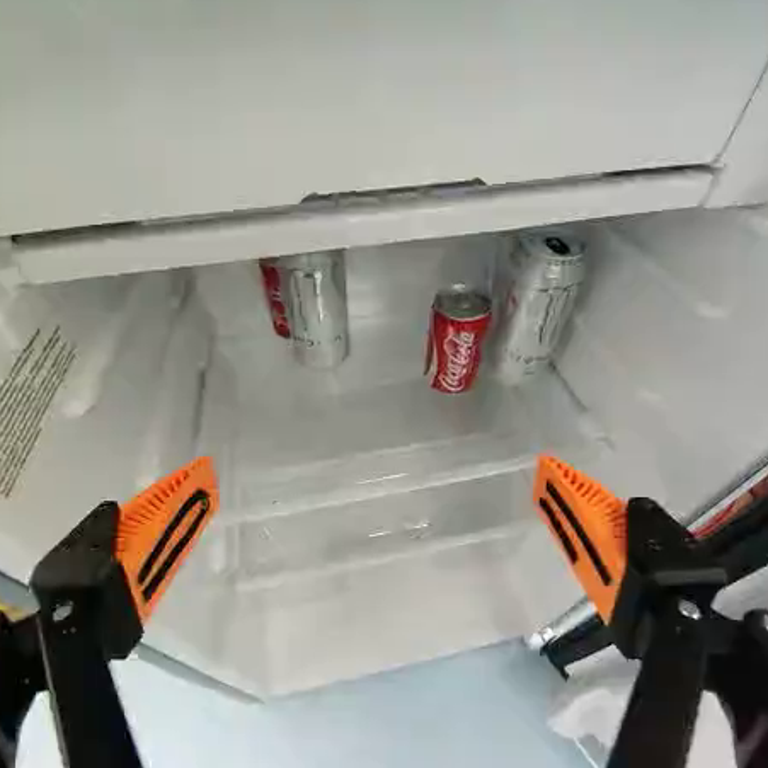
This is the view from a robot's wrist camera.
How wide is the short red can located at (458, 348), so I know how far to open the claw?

About 4.9 cm, judging by the image.

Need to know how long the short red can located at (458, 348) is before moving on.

10.8 cm.

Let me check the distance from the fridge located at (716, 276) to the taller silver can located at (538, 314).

12.9 cm

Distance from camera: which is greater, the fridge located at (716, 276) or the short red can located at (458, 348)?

Farther: the short red can

